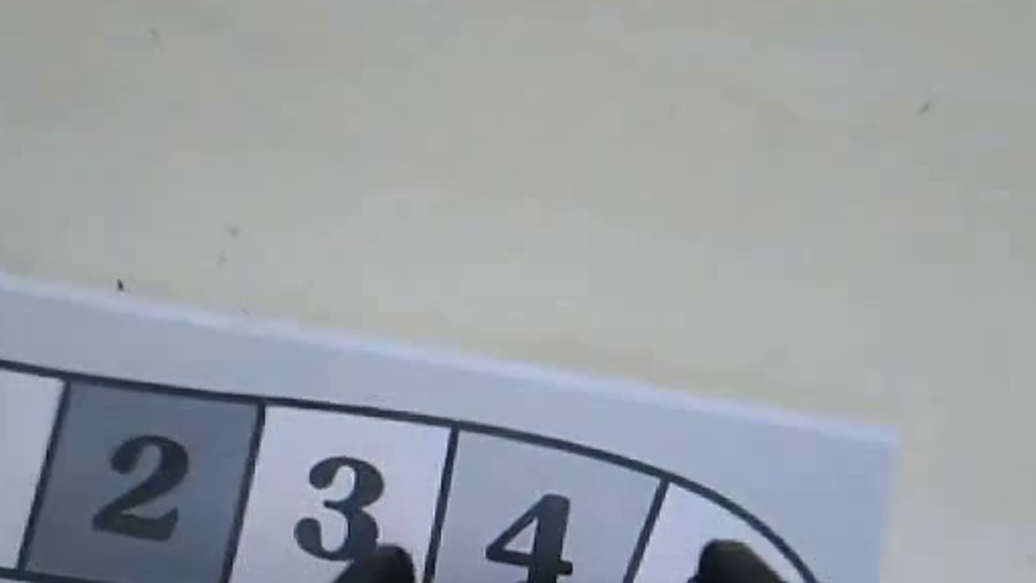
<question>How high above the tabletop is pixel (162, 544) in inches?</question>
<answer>0.0</answer>
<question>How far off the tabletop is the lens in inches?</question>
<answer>9.3</answer>
